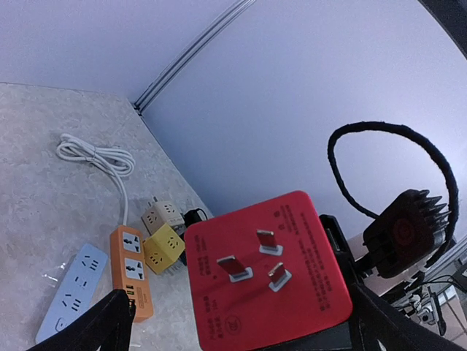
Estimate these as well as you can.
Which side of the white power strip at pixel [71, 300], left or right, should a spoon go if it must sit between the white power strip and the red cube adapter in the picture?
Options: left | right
right
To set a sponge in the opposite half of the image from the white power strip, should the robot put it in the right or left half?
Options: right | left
right
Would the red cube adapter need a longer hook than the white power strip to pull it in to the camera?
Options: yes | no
no
